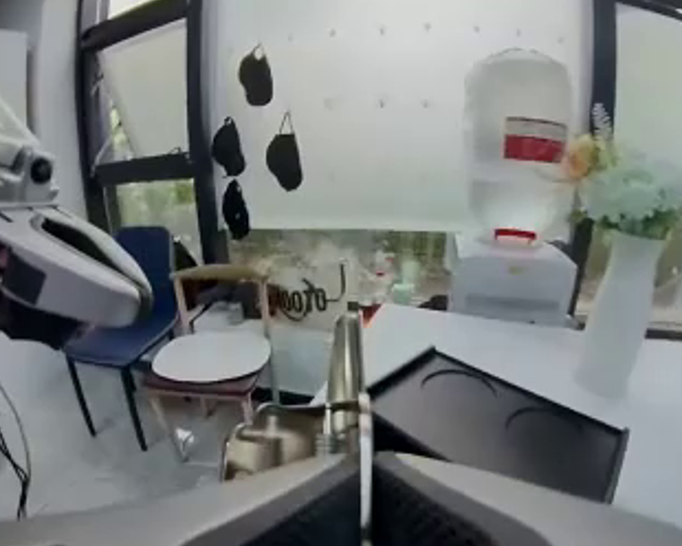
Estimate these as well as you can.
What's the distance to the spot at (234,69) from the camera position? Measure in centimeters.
140.8
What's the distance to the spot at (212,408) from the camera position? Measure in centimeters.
142.4
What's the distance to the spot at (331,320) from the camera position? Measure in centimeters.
137.1
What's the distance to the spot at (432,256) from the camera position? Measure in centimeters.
150.9
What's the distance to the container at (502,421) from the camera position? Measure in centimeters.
28.2
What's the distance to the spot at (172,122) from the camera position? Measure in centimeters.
164.3
